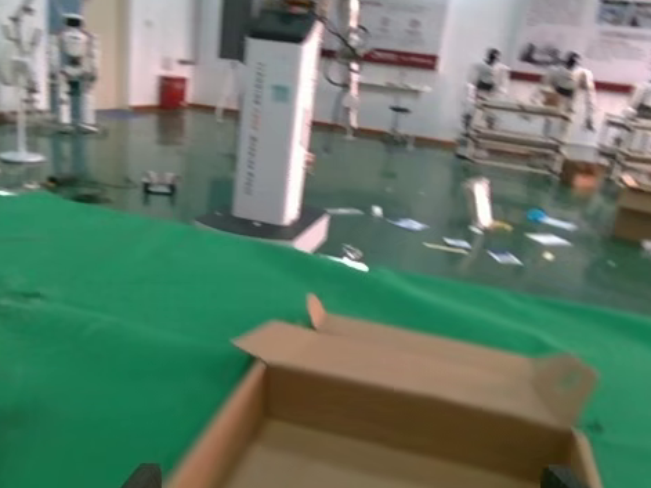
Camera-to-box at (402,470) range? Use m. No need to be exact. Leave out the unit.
0.4

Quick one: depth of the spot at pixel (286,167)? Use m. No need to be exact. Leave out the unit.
2.5

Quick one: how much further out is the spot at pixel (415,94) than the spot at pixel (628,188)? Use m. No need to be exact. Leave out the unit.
2.2

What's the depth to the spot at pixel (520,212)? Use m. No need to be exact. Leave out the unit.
4.6

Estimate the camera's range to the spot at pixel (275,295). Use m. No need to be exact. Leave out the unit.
0.7

